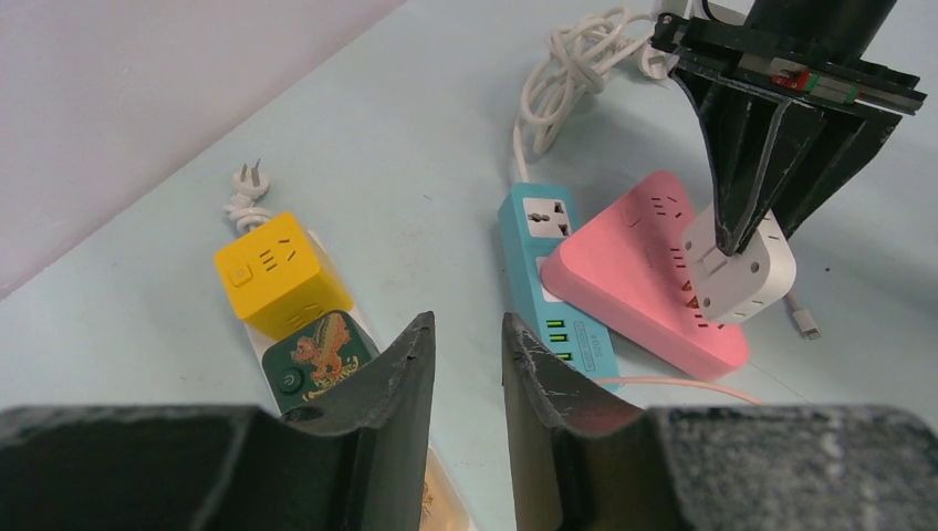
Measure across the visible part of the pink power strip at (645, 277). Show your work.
Actual size ≈ 12.6 cm
Edge pixels: (598, 215), (720, 376)
Apparent size = √((720 - 598)² + (376 - 215)²) = 202 px
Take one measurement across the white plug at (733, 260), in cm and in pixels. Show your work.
Actual size ≈ 5.6 cm
Edge pixels: (689, 275), (786, 244)
Apparent size = √((786 - 689)² + (275 - 244)²) = 102 px
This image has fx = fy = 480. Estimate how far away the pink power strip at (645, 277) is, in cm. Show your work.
Distance from the camera = focal length · actual size / apparent size = 480 · 12.6 / 202 = 29.9 cm
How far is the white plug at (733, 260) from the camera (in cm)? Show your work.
Distance from the camera = focal length · actual size / apparent size = 480 · 5.6 / 102 = 26.4 cm
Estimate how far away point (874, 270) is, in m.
0.332
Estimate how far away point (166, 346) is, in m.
0.387
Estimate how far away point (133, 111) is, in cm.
42.9
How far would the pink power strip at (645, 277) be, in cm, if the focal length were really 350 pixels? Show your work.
Distance from the camera = focal length · actual size / apparent size = 350 · 12.6 / 202 = 21.8 cm
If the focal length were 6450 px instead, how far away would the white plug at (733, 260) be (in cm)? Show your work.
Distance from the camera = focal length · actual size / apparent size = 6450 · 5.6 / 102 = 354.1 cm
